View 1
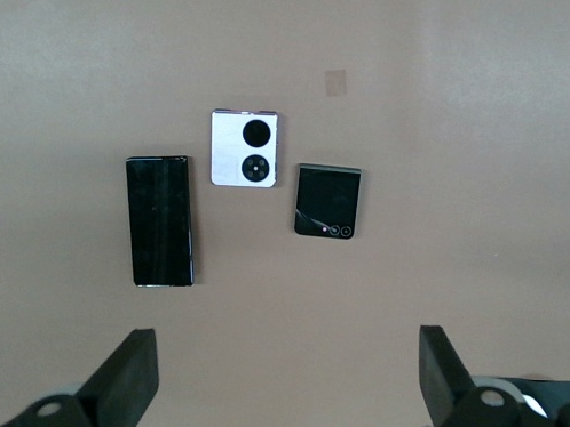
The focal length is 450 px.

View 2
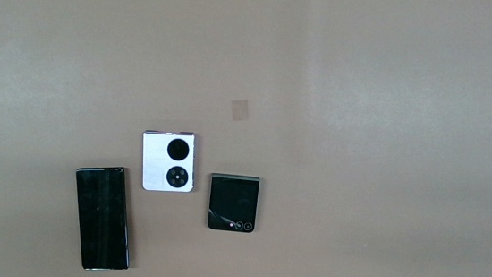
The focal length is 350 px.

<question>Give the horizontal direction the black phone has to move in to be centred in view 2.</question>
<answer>Right</answer>
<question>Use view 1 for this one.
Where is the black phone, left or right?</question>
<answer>Left</answer>
